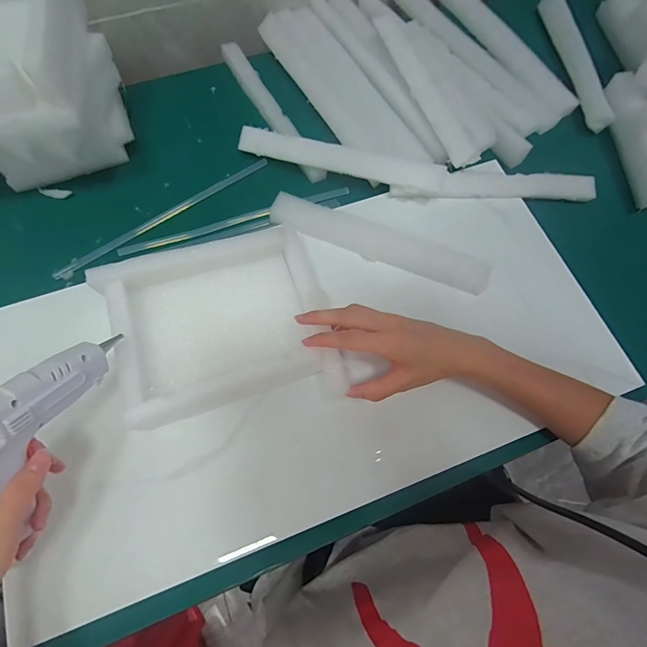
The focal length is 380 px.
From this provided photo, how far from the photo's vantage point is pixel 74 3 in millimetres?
370

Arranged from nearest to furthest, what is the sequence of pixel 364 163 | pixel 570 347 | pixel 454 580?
pixel 454 580 < pixel 570 347 < pixel 364 163

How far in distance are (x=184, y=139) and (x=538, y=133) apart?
45.1cm

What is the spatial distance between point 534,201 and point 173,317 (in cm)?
43.5

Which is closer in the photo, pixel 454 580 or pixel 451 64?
pixel 454 580

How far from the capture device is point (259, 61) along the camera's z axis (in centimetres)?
50.4

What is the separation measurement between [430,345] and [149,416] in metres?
0.240

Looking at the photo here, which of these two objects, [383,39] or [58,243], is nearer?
[58,243]

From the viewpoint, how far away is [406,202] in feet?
1.447

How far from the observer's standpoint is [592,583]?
210 millimetres

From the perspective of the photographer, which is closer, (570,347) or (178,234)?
(570,347)

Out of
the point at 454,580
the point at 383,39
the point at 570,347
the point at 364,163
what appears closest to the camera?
the point at 454,580

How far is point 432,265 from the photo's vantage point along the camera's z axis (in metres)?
0.403

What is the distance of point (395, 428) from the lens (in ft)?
1.176

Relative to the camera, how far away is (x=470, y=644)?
204mm

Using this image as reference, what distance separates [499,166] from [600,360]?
250 mm

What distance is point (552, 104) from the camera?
487mm

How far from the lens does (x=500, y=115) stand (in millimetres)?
466

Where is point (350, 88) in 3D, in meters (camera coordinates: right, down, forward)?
(0.035, -0.300, 0.484)

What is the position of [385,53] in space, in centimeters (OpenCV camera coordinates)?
(7.8, -34.3, 48.0)

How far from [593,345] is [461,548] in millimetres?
240

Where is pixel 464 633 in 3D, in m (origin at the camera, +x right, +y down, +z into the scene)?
(0.079, 0.173, 0.211)

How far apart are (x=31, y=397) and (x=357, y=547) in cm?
33.2
